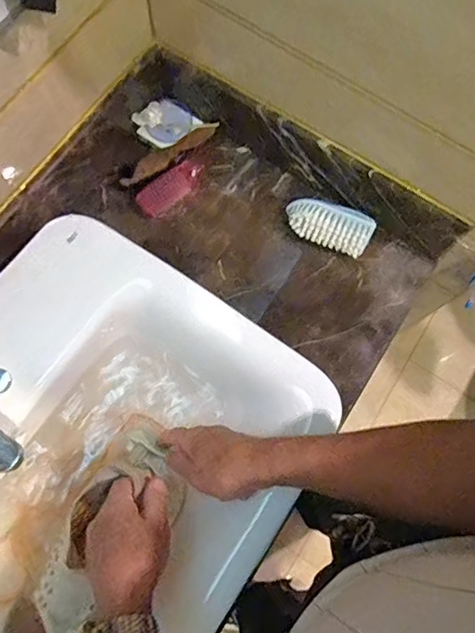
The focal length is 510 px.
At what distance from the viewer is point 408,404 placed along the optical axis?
1.423 meters

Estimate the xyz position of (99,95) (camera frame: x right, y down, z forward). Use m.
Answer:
(-0.196, -0.314, 0.715)

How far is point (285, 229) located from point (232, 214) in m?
0.087

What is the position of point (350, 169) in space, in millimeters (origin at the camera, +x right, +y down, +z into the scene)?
(161, -209, 715)

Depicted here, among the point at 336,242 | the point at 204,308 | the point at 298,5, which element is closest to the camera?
the point at 298,5

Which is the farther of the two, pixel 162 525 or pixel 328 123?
pixel 328 123

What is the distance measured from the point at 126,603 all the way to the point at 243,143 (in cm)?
65.3

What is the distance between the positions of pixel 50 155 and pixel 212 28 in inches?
10.71

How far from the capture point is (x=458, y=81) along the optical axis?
52.2 cm

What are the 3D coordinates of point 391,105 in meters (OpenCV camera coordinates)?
(0.178, -0.245, 0.581)

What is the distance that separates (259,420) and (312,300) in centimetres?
20.4

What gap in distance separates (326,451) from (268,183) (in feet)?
1.549

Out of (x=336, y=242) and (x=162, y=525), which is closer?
(x=162, y=525)

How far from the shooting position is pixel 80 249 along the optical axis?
65.8cm

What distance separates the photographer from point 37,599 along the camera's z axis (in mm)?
570

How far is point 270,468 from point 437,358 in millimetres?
1093

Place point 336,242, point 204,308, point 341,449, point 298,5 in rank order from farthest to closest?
point 336,242, point 204,308, point 298,5, point 341,449

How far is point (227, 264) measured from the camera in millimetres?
762

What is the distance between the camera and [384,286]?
2.499 feet

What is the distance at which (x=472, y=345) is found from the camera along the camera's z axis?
142.3cm

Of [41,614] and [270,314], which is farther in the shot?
[270,314]

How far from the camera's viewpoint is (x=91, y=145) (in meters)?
0.734

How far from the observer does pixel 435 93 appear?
54.3 cm
